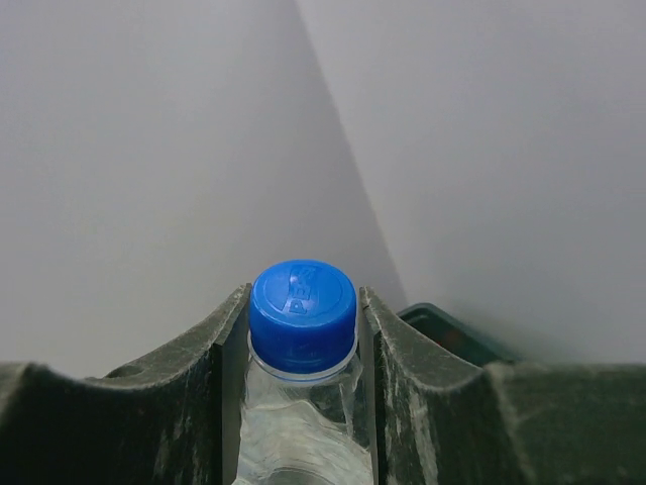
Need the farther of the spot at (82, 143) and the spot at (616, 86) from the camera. The spot at (82, 143).
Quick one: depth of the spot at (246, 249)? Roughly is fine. 57 centimeters.
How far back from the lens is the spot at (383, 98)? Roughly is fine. 51 centimeters.
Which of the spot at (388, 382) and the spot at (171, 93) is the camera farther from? The spot at (171, 93).
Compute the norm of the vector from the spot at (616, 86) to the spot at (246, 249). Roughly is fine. 45 centimeters.
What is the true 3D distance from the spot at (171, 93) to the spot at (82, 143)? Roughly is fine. 12 centimeters.
